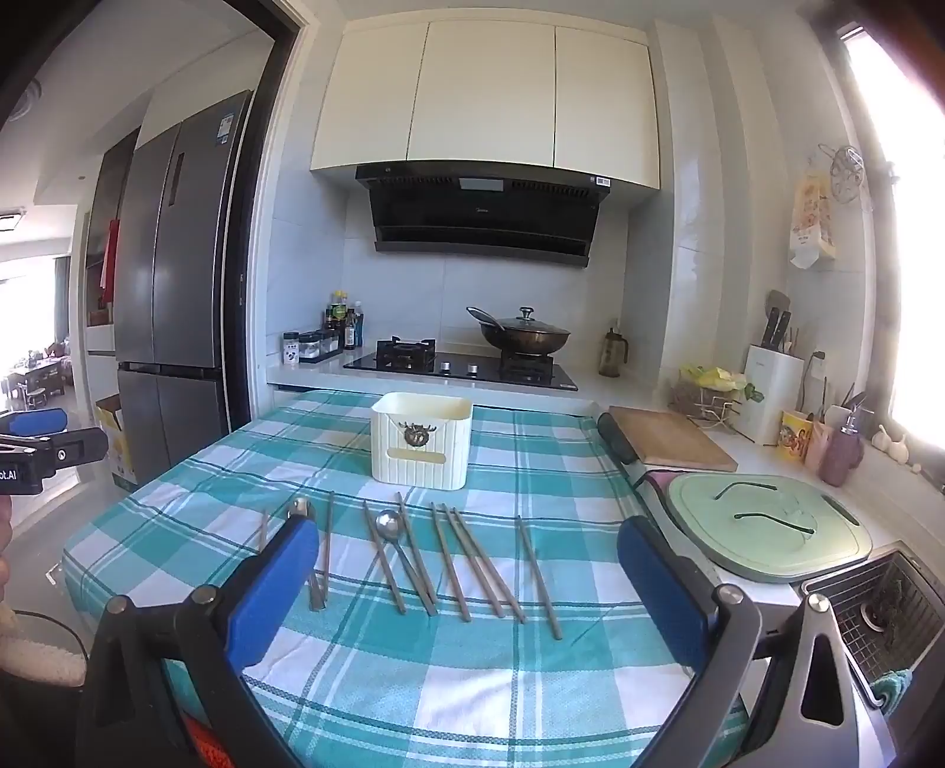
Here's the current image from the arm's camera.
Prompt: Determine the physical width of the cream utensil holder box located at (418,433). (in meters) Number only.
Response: 0.159

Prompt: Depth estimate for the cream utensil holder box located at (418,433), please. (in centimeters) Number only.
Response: 56.3

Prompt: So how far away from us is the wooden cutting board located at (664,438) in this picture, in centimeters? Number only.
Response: 66.8

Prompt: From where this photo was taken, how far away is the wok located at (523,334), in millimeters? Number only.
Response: 1134

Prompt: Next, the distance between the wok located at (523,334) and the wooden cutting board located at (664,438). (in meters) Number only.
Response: 0.598

